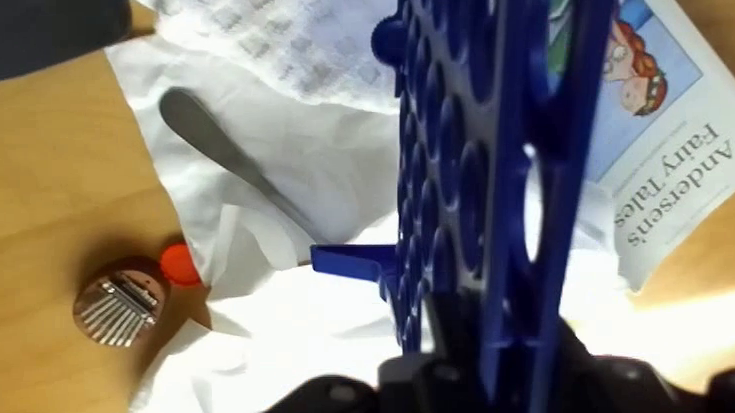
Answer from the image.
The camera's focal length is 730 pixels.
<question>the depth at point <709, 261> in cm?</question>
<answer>49.6 cm</answer>
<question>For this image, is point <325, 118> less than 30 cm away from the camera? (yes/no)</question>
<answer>no</answer>
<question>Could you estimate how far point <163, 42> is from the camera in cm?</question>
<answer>42.9 cm</answer>
